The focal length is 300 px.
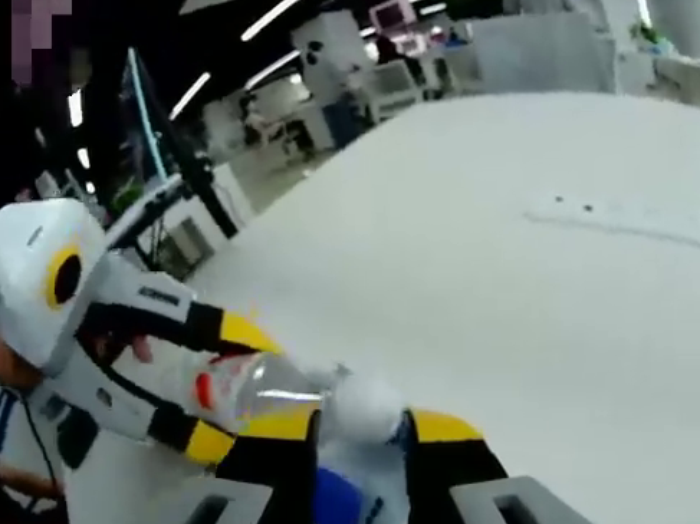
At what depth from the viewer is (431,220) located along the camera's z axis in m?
0.297

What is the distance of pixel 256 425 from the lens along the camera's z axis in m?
0.084

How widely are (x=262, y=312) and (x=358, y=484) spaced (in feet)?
0.668

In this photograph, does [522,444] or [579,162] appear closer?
[522,444]

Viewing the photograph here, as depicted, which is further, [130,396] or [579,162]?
[579,162]

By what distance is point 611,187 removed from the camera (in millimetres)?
218

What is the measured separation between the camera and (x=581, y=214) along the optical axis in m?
0.212

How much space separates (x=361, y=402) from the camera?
0.122 metres

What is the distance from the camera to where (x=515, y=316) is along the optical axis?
0.568 feet

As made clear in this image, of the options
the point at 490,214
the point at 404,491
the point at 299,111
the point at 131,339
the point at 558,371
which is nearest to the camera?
the point at 404,491

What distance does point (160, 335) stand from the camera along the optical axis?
15.8 centimetres

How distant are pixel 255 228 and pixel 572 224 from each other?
17.77 inches

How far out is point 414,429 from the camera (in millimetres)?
92

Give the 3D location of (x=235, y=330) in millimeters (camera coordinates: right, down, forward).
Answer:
(-69, 41, 171)

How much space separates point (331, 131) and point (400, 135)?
10.007 feet

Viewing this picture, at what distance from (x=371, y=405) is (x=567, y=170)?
32.9 cm

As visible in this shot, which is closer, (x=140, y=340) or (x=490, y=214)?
(x=140, y=340)

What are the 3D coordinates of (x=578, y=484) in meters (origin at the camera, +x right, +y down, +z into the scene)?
(0.105, 0.101, 0.080)

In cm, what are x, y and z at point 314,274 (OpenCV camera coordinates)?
(-3.6, 1.3, 30.7)

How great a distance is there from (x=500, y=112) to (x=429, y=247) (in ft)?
1.471

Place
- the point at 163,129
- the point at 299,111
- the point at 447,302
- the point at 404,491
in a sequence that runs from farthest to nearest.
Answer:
the point at 299,111
the point at 163,129
the point at 447,302
the point at 404,491

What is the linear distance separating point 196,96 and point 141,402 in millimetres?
5870

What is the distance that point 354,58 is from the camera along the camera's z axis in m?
4.224
